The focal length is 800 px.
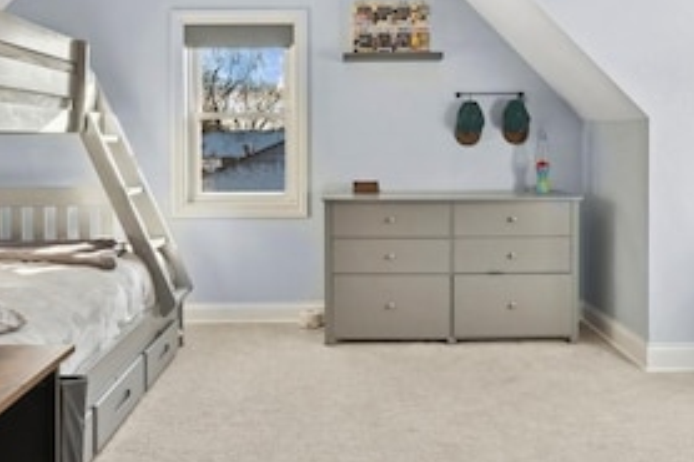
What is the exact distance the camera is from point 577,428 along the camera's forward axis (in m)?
3.39

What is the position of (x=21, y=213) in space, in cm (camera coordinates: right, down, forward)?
(-193, -11, 475)

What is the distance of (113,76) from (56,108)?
1.57 meters

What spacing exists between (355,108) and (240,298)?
4.60 ft

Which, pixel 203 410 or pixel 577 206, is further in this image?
pixel 577 206

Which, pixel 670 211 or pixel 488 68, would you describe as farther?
pixel 488 68

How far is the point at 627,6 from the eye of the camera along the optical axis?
3975 millimetres

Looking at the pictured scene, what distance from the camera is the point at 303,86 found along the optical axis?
16.3 ft

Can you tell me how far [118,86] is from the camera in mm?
4924

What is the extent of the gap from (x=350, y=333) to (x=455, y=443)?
151cm

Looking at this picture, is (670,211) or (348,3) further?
(348,3)

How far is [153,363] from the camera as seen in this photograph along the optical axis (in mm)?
3878

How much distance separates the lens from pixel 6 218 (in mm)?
4749

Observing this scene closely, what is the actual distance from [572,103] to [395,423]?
246 centimetres

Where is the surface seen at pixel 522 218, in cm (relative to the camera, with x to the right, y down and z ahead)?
(101, -8, 461)

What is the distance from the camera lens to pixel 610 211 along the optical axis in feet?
15.3

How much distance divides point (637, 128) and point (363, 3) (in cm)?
182

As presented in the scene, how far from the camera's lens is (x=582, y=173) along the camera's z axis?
5098mm

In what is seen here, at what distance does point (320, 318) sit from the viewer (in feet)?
16.4

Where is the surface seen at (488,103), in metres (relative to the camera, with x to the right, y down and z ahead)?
(0.89, -0.82, 5.03)

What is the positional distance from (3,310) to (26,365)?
1.20m
